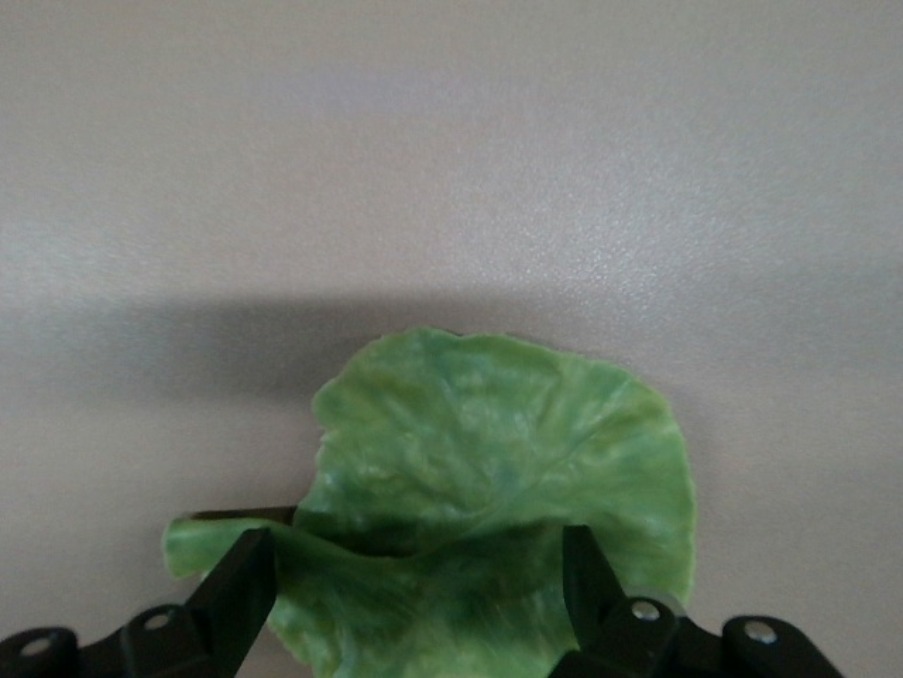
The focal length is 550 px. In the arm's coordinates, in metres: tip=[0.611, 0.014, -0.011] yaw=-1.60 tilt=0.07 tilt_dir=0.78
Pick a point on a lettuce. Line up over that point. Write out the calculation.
Lettuce: pixel (487, 503)
Going straight down, the gripper lands at: (418, 540)
Gap right in the picture ~ 0.019 m
Gap up in the picture ~ 0.020 m
Picture right, in the arm's axes = (cos(yaw), sin(yaw)) = (cos(-1.60), sin(-1.60)) = (-0.029, -1.000)
Picture up, in the arm's axes = (-sin(yaw), cos(yaw)) = (1.000, -0.029)
Move = gap right * picture right + gap up * picture up = 0.019 * (-0.029, -1.000) + 0.020 * (1.000, -0.029) = (0.019, -0.020) m
New position = tip + move = (0.611, 0.014) + (0.019, -0.020) = (0.630, -0.006) m
Length of the move = sqrt(0.019**2 + (-0.020)**2) = 0.028 m
Lined up before the move (within 0.02 m)? 0.028 >= 0.02, so no
